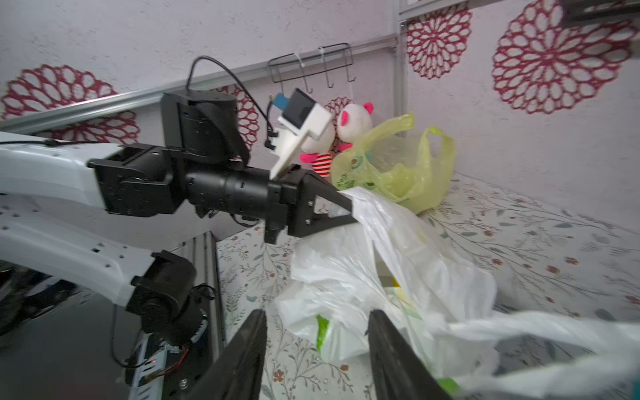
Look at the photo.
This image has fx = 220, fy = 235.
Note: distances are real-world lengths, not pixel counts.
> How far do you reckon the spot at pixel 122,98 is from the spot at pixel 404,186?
Close to 63 centimetres.
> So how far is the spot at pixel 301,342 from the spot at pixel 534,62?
Best guess: 69 centimetres.
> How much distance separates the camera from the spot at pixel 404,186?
I'd say 53 centimetres.
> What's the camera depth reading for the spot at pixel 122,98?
I'd estimate 46 centimetres.
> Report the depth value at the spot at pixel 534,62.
Looks like 47 centimetres.
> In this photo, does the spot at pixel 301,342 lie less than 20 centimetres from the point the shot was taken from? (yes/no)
no
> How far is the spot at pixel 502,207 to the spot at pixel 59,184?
Straight line: 75 centimetres.
